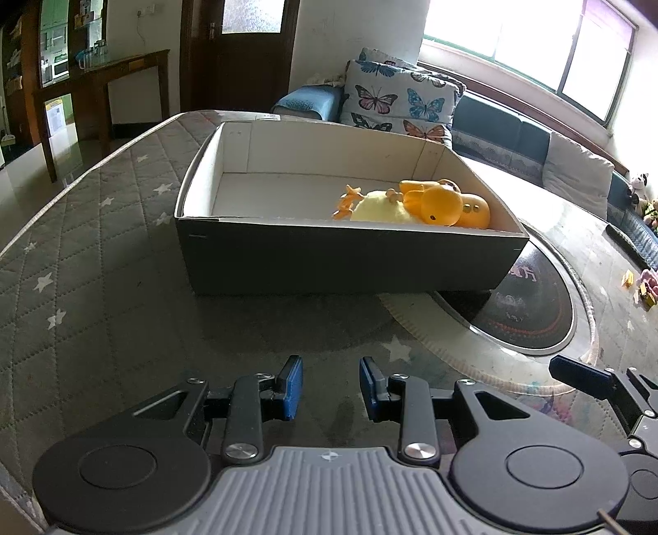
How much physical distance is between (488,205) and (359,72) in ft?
4.80

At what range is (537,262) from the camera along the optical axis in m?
0.33

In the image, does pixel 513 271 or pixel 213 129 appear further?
pixel 213 129

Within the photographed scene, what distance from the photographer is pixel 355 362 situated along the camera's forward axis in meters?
0.20

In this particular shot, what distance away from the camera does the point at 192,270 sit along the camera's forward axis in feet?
0.64

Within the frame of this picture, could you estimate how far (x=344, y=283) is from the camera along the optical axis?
22.8cm

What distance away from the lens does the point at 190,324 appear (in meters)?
0.20

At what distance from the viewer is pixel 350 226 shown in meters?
0.18

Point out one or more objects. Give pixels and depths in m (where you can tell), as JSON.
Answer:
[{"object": "dark grey box", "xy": [350, 263], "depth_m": 0.211}, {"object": "pale yellow plush toy", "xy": [382, 210], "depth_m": 0.233}, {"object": "round black glass plate", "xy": [530, 304]}]

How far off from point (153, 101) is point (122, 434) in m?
2.64

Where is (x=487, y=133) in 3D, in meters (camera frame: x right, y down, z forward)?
(0.958, -0.953, 1.525)

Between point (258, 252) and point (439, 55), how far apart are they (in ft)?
8.28

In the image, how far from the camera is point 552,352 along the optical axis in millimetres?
233

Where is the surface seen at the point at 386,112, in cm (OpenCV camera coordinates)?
(28.0, -90.2, 135.9)

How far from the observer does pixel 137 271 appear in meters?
0.22

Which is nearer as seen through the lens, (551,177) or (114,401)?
(114,401)

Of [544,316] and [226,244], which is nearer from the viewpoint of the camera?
[226,244]

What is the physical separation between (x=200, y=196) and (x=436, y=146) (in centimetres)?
28.3
